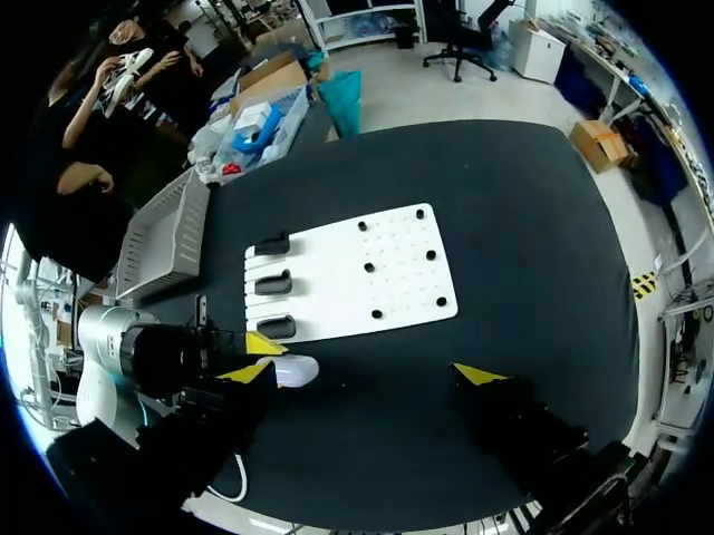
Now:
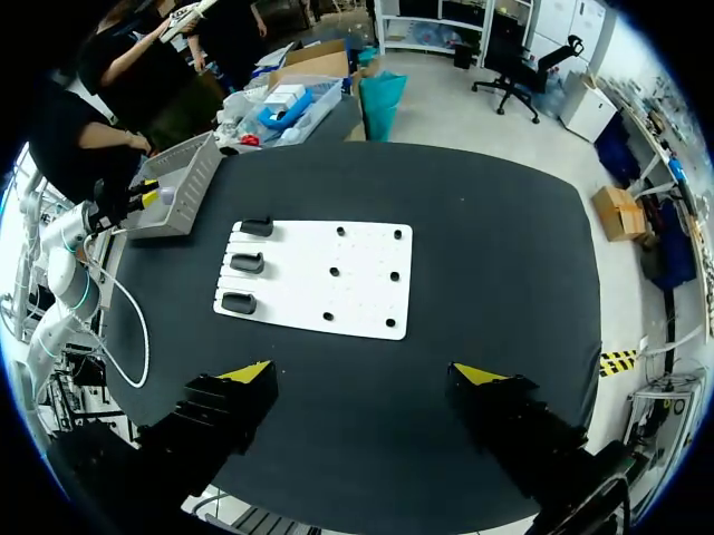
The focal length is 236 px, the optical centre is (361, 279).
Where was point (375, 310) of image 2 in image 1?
[422, 294]
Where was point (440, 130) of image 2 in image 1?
[407, 113]
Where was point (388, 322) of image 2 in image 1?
[439, 302]
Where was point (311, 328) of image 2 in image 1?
[363, 331]
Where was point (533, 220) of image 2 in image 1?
[534, 168]
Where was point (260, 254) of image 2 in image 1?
[286, 272]
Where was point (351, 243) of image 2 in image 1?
[377, 235]
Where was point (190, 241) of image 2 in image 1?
[201, 282]
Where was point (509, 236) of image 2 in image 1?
[519, 189]
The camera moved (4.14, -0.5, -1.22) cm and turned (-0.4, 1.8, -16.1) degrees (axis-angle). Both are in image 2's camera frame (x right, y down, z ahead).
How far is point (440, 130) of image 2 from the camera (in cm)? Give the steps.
Match in image 1: (407, 113)
Lens distortion: too large to triangulate
Estimated depth ≈ 133.6 cm
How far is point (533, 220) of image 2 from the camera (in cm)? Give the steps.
Match in image 1: (534, 168)
Lens distortion: too large to triangulate
Estimated depth ≈ 31.5 cm
